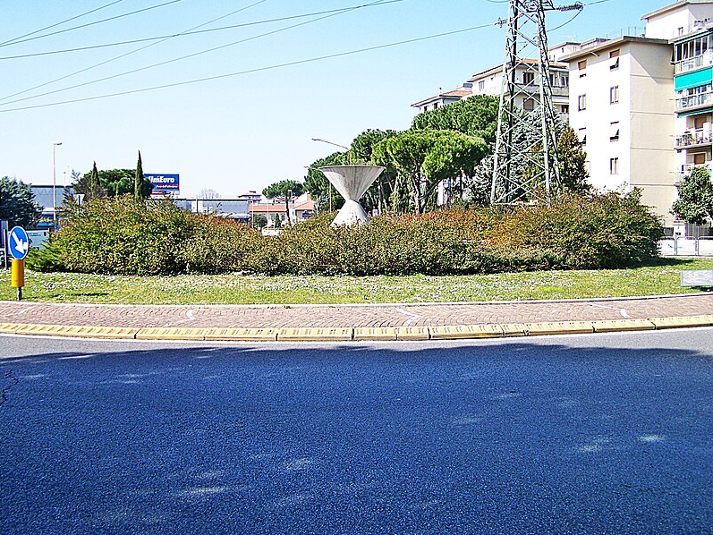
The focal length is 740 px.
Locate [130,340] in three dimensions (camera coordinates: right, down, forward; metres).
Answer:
(-3.09, 0.99, 10.08)

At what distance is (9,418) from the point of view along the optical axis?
609cm

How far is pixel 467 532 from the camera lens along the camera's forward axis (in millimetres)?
3858

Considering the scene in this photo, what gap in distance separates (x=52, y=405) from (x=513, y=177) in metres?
27.9

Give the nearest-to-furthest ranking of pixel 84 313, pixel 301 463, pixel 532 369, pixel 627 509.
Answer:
pixel 627 509 < pixel 301 463 < pixel 532 369 < pixel 84 313

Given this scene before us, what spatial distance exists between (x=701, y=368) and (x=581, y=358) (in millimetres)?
1262

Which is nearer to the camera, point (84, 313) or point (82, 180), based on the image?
point (84, 313)

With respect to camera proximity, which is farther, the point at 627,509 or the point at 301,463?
the point at 301,463

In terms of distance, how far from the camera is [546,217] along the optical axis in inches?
728

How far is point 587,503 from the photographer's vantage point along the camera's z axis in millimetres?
4243

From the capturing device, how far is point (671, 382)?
717 centimetres

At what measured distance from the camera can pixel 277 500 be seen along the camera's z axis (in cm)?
431

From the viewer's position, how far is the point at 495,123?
61.4 metres

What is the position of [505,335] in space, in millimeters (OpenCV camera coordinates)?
(2026, 916, 10025)

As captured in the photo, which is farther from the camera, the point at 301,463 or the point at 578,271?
the point at 578,271

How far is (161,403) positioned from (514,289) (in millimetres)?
8874

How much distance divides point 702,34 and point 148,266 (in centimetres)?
4652

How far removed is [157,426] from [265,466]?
4.52 feet

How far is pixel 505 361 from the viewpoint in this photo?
8.32 metres

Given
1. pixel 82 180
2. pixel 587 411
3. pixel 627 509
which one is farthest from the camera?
pixel 82 180

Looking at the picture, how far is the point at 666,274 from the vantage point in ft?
54.4

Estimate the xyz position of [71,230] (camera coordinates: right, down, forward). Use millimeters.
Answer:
(-7159, -932, 18543)

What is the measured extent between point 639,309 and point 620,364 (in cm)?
403
